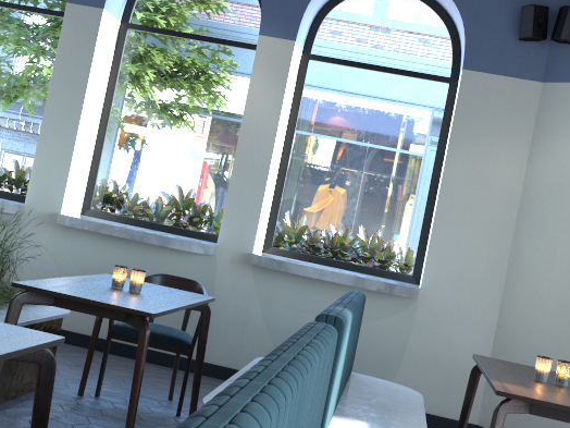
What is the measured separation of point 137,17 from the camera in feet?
26.8

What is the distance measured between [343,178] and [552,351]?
2.15 m

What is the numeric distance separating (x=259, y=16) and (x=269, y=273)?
7.19ft

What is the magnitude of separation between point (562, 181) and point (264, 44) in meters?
2.46

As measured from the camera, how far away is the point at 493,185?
7.27 meters

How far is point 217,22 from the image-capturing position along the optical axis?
26.5 ft

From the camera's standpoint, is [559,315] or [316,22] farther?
[316,22]

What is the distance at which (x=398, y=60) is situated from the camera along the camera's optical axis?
25.8ft

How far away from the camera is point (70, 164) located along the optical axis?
767 cm

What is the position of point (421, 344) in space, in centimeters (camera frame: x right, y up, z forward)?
(102, -97, 729)

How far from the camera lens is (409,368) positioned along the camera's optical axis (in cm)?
730

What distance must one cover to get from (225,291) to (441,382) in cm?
176

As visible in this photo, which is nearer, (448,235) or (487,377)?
(487,377)

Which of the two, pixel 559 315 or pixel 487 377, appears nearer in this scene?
pixel 487 377

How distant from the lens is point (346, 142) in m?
7.91

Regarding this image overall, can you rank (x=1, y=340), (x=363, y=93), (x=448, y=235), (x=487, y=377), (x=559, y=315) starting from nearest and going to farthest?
(x=1, y=340) → (x=487, y=377) → (x=559, y=315) → (x=448, y=235) → (x=363, y=93)

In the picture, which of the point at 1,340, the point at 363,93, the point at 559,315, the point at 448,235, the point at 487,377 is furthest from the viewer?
the point at 363,93

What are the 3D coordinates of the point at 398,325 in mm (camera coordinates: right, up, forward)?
(850, -830, 7318)

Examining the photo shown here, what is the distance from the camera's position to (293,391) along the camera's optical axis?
6.81 feet

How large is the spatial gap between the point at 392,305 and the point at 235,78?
230cm

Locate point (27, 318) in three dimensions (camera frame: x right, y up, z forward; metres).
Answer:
(-1.43, -0.58, 5.32)

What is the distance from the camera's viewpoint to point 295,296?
24.3 ft

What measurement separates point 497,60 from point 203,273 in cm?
277
